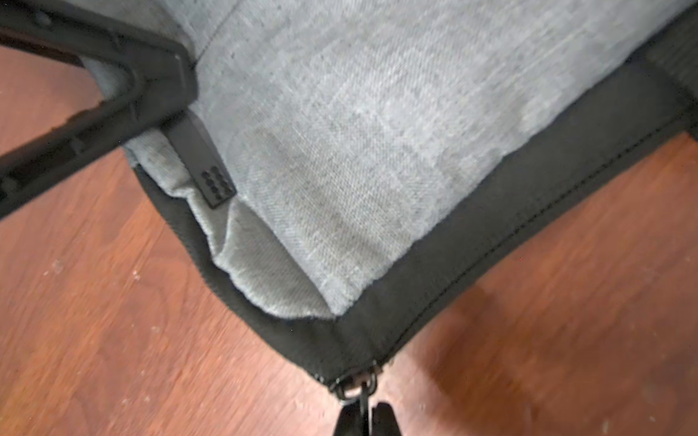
Query: depth from camera for the surface at (x=111, y=204)
A) 167 mm B) 41 mm C) 83 mm D) 337 mm
Result: A
Query: Is the surface at (x=352, y=430) more distant from the camera than 100 mm?
A) Yes B) No
Result: B
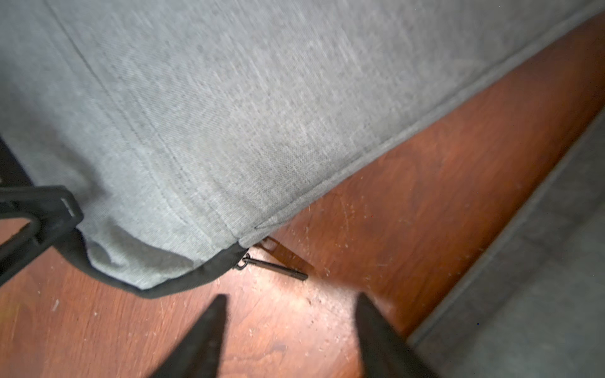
Query: depth from camera for the surface at (x=219, y=49)
A) 95 mm B) 386 mm C) 242 mm D) 152 mm
Result: A
Query: Is the surface at (x=410, y=122) more distant from the camera than 40 mm?
A) No B) Yes
Result: B
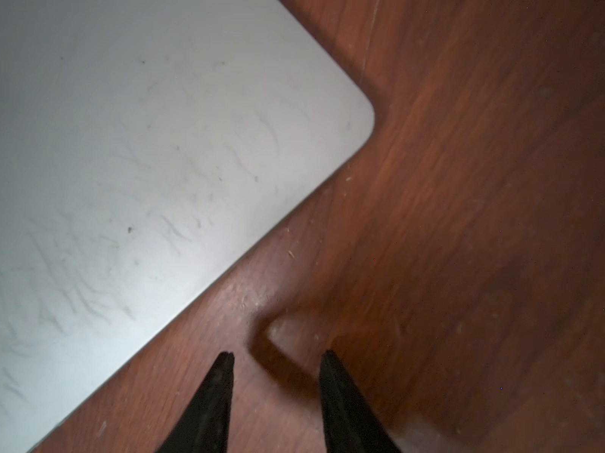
Query: depth from camera for the surface at (x=179, y=357)
A) 183 mm B) 112 mm
Result: B
Query: Is the surface at (x=10, y=172) more distant from the camera than 71 mm?
A) Yes B) No
Result: A
